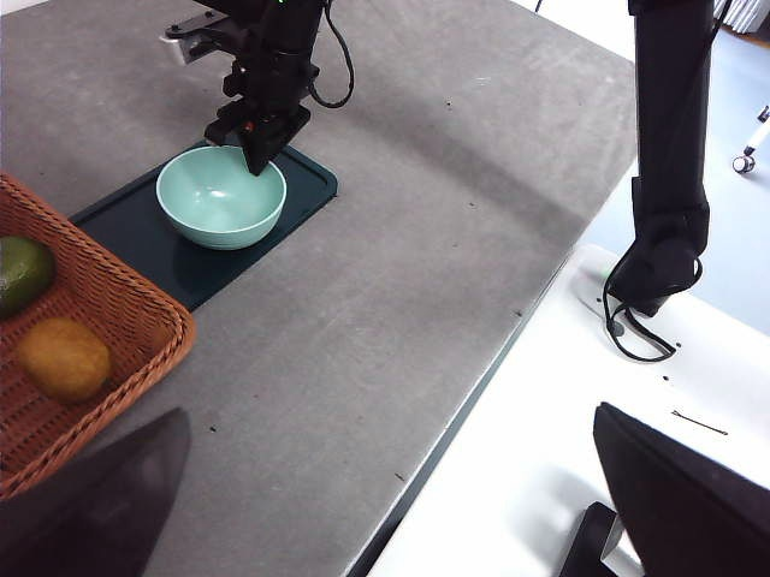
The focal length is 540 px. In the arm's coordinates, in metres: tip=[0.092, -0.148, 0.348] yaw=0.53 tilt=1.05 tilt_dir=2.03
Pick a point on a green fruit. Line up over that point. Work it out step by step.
Green fruit: at (23, 271)
Where the gripper would land: below the image
Gap right in the image ≈ -0.272 m
Gap up in the image ≈ 0.242 m
Image right, in the arm's axes = (cos(yaw), sin(yaw)) = (cos(0.53), sin(0.53)) = (0.863, 0.506)
Image up, in the arm's axes = (-sin(yaw), cos(yaw)) = (-0.506, 0.863)
Move = gap right × image right + gap up × image up = -0.272 × (0.863, 0.506) + 0.242 × (-0.506, 0.863) = (-0.357, 0.071) m
Goal = tip + move = (0.092, -0.148) + (-0.357, 0.071) = (-0.265, -0.077) m
Length of the move = √((-0.357)² + 0.071²) = 0.364 m
Already lined up (within 0.02 m)? 0.364 ≥ 0.02, so no
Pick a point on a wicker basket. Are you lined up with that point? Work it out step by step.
Wicker basket: at (134, 301)
Where the gripper would land: below the image
Gap right in the image ≈ -0.183 m
Gap up in the image ≈ 0.226 m
Image right, in the arm's axes = (cos(yaw), sin(yaw)) = (cos(0.53), sin(0.53)) = (0.863, 0.506)
Image up, in the arm's axes = (-sin(yaw), cos(yaw)) = (-0.506, 0.863)
Move = gap right × image right + gap up × image up = -0.183 × (0.863, 0.506) + 0.226 × (-0.506, 0.863) = (-0.272, 0.102) m
Goal = tip + move = (0.092, -0.148) + (-0.272, 0.102) = (-0.180, -0.046) m
Length of the move = √((-0.272)² + 0.102²) = 0.290 m
Lined up (within 0.02 m)? 0.290 ≥ 0.02, so no
